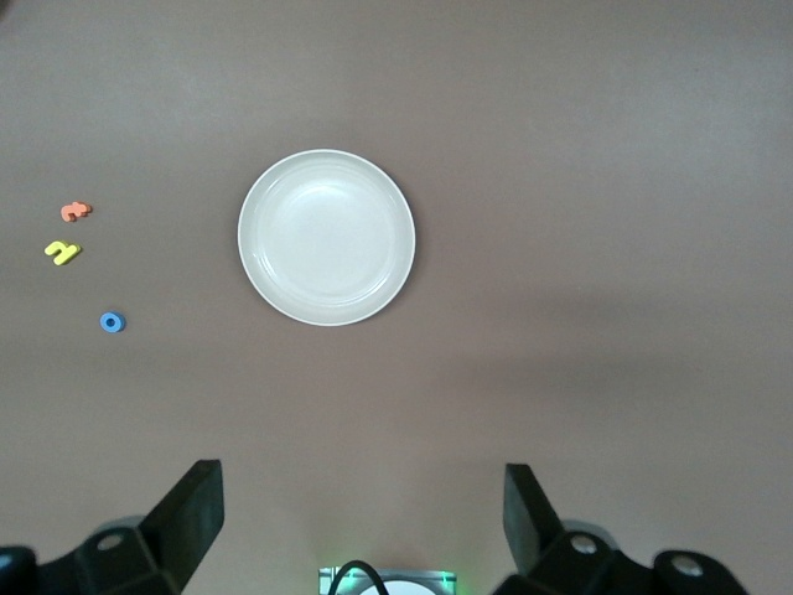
(1) How far left or right should I steer the arm to line up with the beige plate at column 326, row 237 (centimetres)? Roughly is fine.
Solution: 7 centimetres to the left
(2) Does the TCP fall short of the beige plate after 29 centimetres along its heading?
Solution: yep
